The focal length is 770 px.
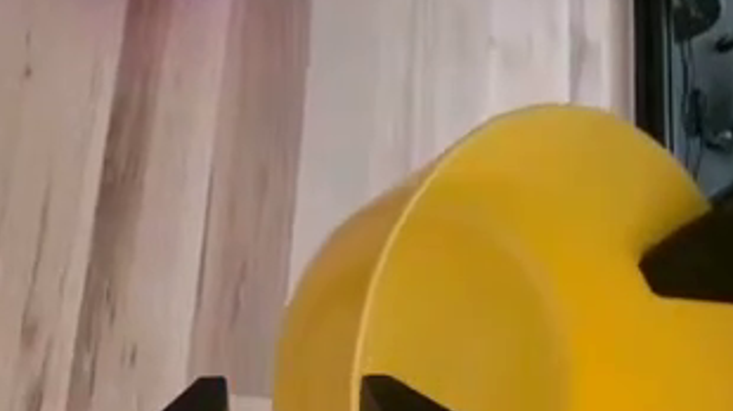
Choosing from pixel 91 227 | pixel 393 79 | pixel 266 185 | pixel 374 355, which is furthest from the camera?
pixel 393 79

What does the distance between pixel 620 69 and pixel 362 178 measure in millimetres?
301

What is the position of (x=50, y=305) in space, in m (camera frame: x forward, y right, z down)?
(0.221, -0.096, 0.030)

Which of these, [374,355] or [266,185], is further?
[266,185]

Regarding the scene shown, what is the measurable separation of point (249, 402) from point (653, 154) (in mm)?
162

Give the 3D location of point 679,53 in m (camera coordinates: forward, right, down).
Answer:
(0.626, 0.226, -0.110)

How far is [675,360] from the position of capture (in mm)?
202

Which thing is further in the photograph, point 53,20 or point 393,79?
point 393,79

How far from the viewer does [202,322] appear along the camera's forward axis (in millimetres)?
265

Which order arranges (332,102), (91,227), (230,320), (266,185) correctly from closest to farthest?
(91,227)
(230,320)
(266,185)
(332,102)

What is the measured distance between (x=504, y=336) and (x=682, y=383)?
1.73 inches

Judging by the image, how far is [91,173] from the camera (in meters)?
0.239

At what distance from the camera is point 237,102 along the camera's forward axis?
11.60 inches

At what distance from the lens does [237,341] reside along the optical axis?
27.6 centimetres

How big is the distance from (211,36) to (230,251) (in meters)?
0.081

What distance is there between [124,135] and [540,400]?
153mm

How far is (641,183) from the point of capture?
19.1 cm

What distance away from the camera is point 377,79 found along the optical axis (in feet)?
1.194

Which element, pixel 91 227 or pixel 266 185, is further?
pixel 266 185

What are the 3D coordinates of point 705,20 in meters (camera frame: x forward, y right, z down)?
(0.635, 0.247, -0.136)

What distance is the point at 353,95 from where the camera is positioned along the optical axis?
349 mm

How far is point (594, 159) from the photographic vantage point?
0.608 ft

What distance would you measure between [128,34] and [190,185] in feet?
0.183
